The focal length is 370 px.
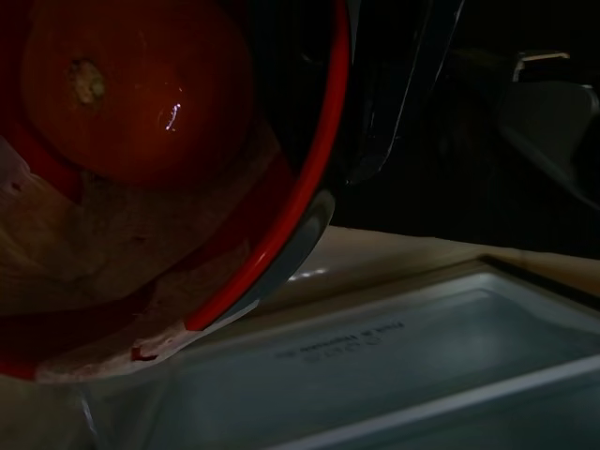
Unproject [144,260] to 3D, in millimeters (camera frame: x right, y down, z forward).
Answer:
(-51, 9, 124)

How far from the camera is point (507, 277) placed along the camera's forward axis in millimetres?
519

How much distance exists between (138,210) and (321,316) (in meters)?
0.438

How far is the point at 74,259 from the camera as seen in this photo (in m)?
0.124

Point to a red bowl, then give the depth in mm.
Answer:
[282, 234], 61 mm

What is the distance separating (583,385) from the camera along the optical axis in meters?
0.333

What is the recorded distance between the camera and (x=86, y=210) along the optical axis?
0.131 meters

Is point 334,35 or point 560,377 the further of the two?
point 560,377

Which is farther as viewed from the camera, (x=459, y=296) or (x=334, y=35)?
(x=459, y=296)

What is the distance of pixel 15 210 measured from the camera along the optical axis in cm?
12.2

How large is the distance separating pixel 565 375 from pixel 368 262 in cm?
31.4

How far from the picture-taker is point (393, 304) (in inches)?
21.10

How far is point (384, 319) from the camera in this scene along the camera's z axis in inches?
20.42

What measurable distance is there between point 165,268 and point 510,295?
1.655 ft

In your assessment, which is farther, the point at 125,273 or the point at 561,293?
the point at 561,293

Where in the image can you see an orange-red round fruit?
(130, 85)

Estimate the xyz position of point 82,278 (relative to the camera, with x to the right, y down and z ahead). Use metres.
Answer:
(-0.071, 0.015, 0.121)

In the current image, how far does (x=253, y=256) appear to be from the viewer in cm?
6.3

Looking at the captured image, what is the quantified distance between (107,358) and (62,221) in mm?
75
